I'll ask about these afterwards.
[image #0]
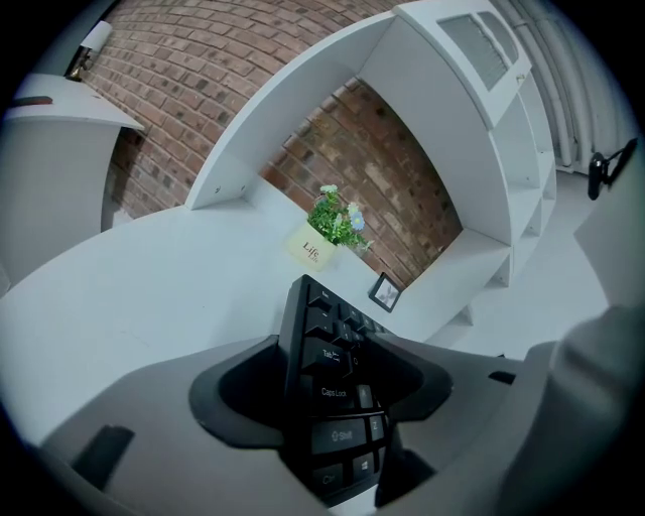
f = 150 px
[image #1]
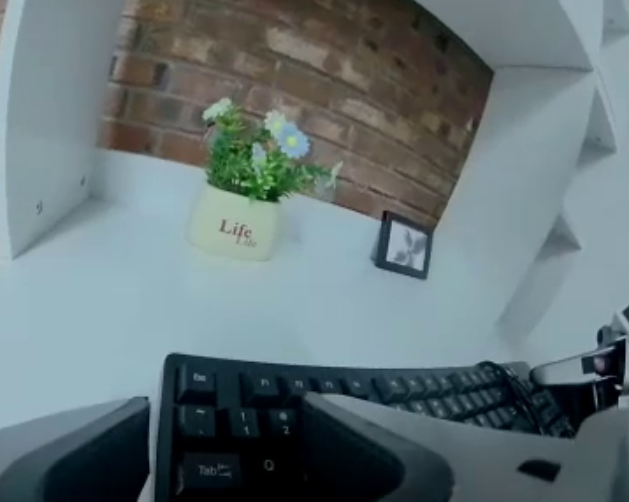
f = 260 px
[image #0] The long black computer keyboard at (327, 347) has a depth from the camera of 9.5 cm.
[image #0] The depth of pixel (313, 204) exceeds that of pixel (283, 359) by 41.2 cm.
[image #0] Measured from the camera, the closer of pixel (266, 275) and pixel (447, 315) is pixel (266, 275).
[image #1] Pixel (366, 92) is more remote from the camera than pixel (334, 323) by 22.8 cm.
